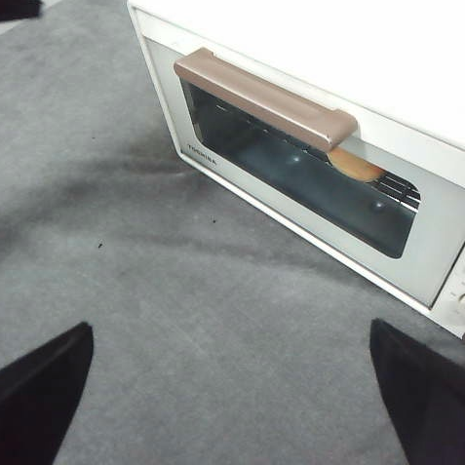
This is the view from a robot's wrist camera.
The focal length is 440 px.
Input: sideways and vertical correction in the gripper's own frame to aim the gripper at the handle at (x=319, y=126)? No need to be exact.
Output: Move 5 centimeters right and 4 centimeters up.
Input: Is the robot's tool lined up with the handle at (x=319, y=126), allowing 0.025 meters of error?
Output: No.
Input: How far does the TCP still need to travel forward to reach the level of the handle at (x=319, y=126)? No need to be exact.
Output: Estimated 16 centimeters.
